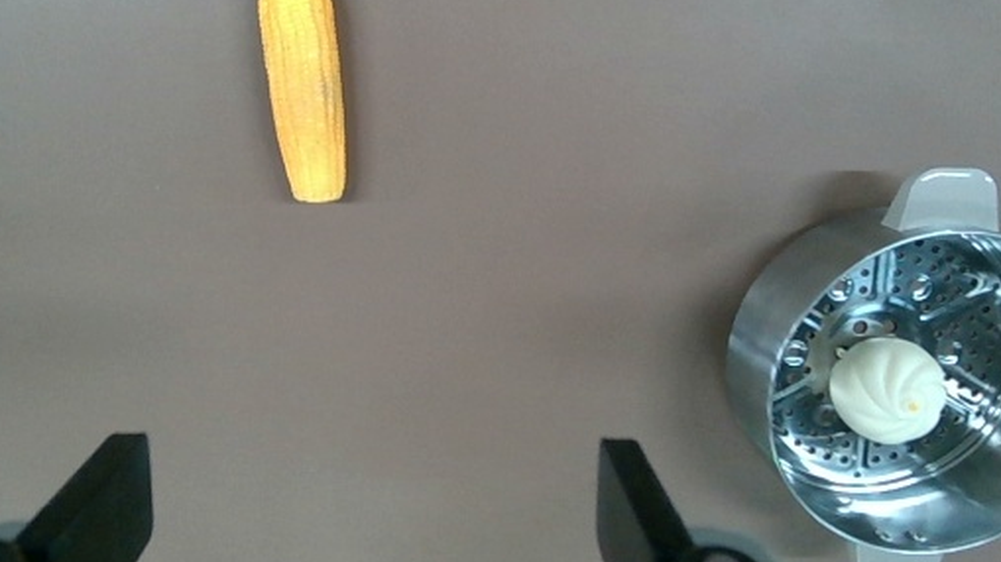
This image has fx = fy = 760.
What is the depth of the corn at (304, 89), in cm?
51.4
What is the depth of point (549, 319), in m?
0.59
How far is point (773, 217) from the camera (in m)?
0.57
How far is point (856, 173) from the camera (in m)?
0.57
